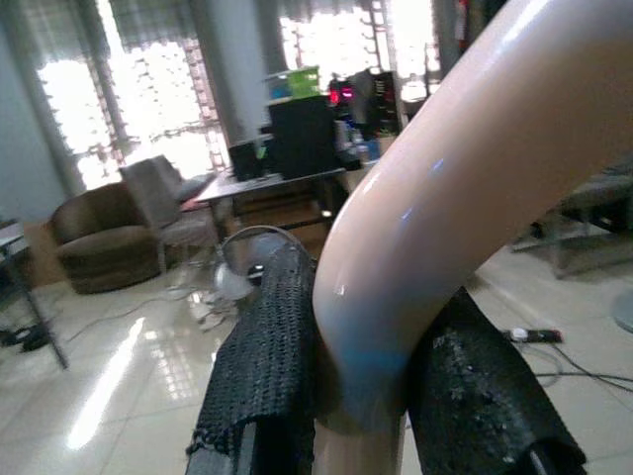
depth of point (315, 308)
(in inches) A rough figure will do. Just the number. 3
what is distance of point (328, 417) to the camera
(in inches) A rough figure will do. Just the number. 3
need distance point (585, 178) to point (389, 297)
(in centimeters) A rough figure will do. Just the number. 4
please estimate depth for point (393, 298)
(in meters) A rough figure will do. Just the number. 0.06
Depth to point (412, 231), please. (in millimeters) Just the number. 60
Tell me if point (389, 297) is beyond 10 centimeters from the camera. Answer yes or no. no
